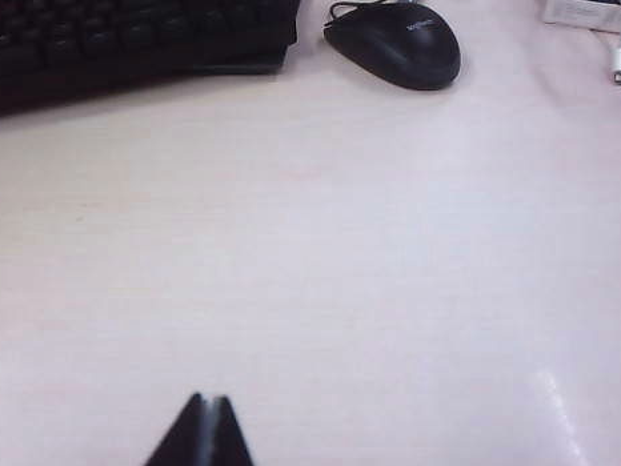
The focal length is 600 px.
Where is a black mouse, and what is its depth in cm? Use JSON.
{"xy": [397, 43], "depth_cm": 39.1}
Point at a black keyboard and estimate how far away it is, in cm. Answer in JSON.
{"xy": [51, 20], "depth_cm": 40.4}
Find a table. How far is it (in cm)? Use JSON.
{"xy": [271, 266], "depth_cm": 27.9}
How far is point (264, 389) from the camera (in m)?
0.231
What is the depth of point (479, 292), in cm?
26.4
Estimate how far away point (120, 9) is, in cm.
41.4
